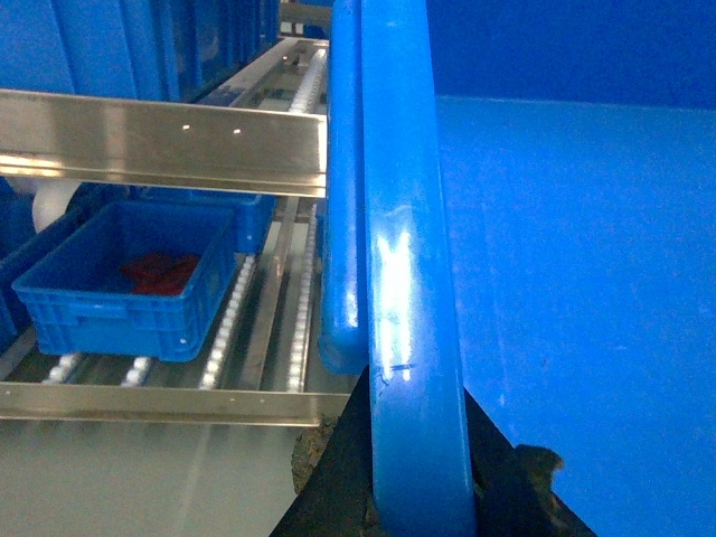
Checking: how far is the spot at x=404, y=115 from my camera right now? around 3.5 in
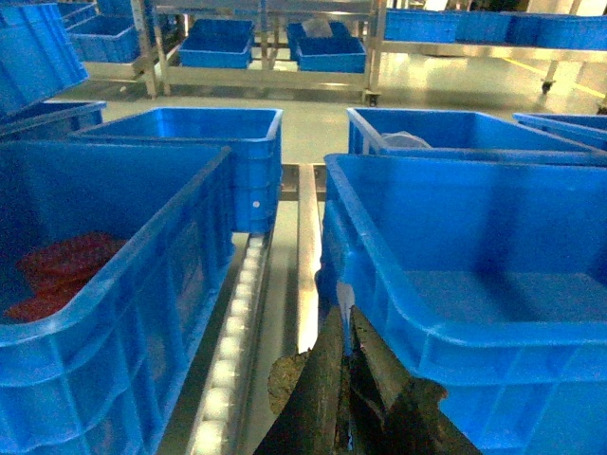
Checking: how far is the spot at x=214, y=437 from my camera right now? around 12.4 in
